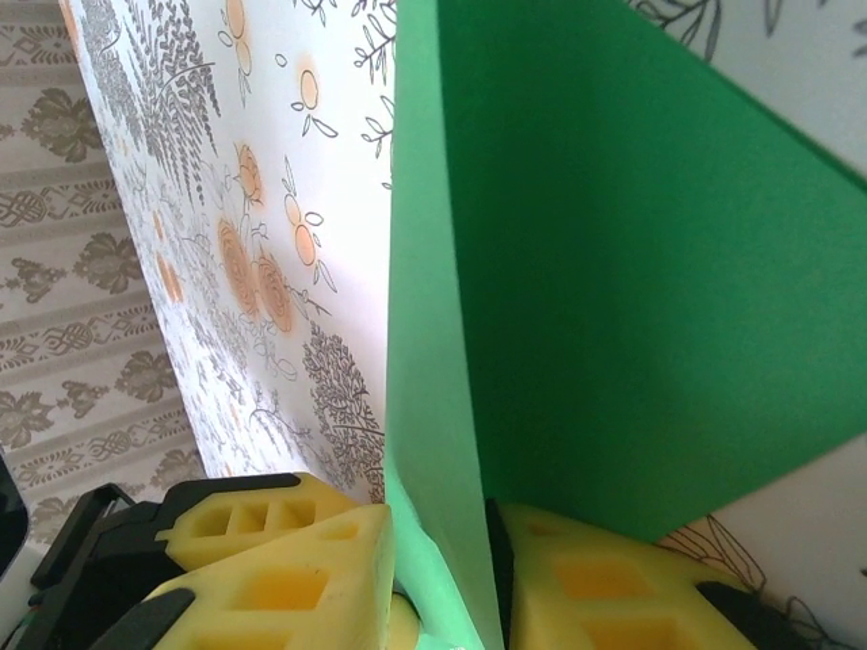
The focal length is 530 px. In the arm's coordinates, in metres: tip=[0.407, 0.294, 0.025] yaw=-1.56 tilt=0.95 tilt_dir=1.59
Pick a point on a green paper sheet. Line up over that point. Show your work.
Green paper sheet: at (627, 325)
Where the gripper would land: (444, 526)
Error right in the image ≈ 0.023 m
Error up in the image ≈ 0.045 m
Image right, in the arm's axes = (cos(yaw), sin(yaw)) = (cos(-1.56), sin(-1.56)) = (0.011, -1.000)
Image up, in the arm's axes = (-sin(yaw), cos(yaw)) = (1.000, 0.011)
Move = error right * image right + error up * image up = 0.023 * (0.011, -1.000) + 0.045 * (1.000, 0.011) = (0.045, -0.023) m
New position = tip + move = (0.407, 0.294) + (0.045, -0.023) = (0.452, 0.271) m
Length of the move = sqrt(0.045^2 + (-0.023)^2) = 0.051 m
Lined up before the move (within 0.02 m)? 0.051 >= 0.02, so no
